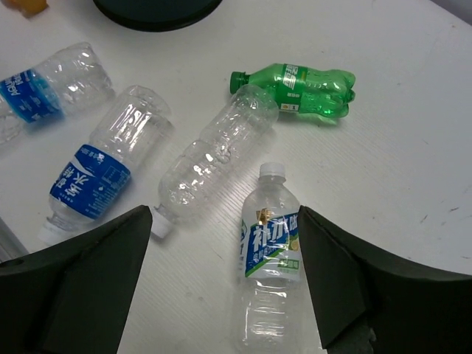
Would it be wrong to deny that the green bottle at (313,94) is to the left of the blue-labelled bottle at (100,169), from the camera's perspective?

No

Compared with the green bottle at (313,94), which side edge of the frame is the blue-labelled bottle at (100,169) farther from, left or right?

Right

